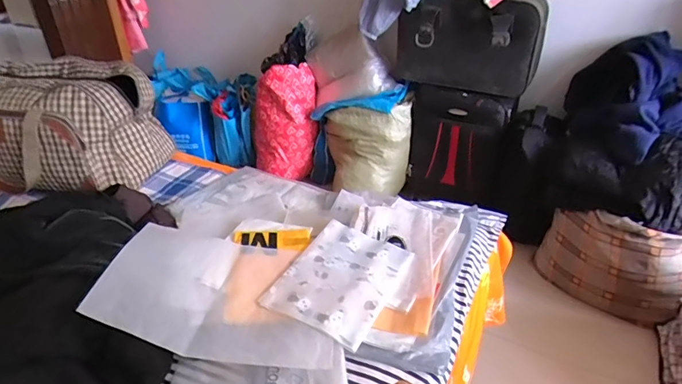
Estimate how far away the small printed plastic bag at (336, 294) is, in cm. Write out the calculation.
Opposite edges: (259, 302), (413, 254)
Real span: about 31.2 cm
Span in pixels = sqrt((413 - 259)^2 + (302 - 254)^2) = 161 px
Focal length: about 450 px
Depth = focal length * real span / span in pixels = 450 * 31.2 / 161 = 87.2 cm
